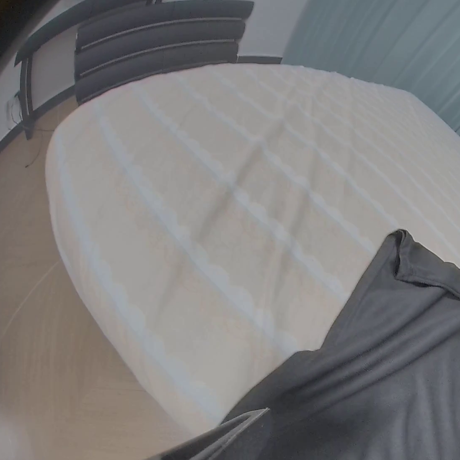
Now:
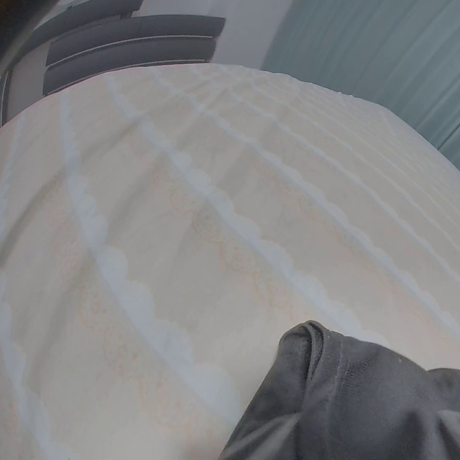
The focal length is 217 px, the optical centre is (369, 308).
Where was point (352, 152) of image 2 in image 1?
[397, 149]
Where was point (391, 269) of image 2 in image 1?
[423, 218]
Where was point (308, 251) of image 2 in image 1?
[389, 205]
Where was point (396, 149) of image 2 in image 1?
[422, 141]
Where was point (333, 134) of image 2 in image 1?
[384, 135]
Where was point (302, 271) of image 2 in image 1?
[388, 213]
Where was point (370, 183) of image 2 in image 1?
[409, 171]
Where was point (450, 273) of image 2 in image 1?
[454, 225]
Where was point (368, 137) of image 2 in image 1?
[403, 133]
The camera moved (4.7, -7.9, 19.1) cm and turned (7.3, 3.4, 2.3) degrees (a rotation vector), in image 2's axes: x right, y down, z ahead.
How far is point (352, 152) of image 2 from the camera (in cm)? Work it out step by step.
Same point in image 1: (397, 149)
Lens distortion: too large to triangulate
Depth by eye ≈ 26.4 cm
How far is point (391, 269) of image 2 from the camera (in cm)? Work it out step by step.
Same point in image 1: (423, 218)
Lens distortion: too large to triangulate
Depth by eye ≈ 17.9 cm
